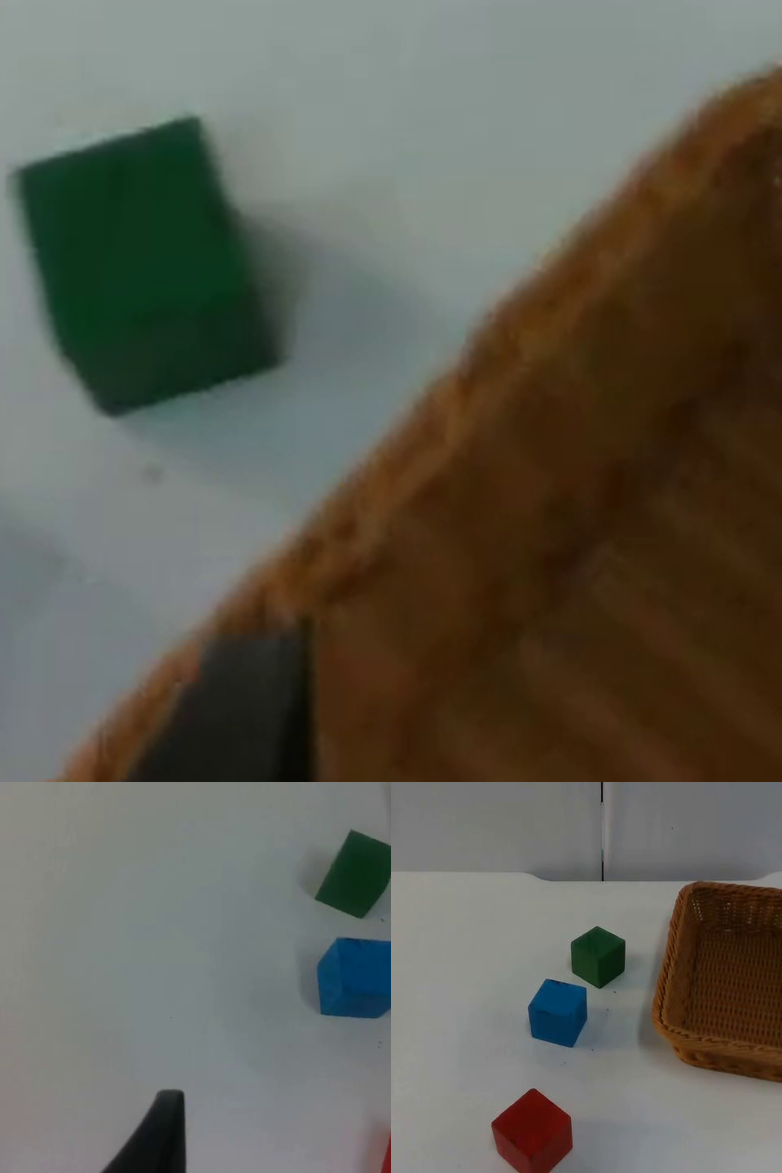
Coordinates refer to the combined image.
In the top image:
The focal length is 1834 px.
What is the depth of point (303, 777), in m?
0.10
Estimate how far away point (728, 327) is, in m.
0.44
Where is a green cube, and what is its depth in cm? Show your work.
Pixel: (140, 258)
Endpoints: (108, 143), (184, 394)
Size in the image = sqrt((184 - 108)^2 + (394 - 143)^2) = 262 px
True size: about 6.6 cm
Distance from the camera = focal length * true size / size in the image = 1834 * 6.6 / 262 = 46.2 cm
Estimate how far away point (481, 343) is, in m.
0.40
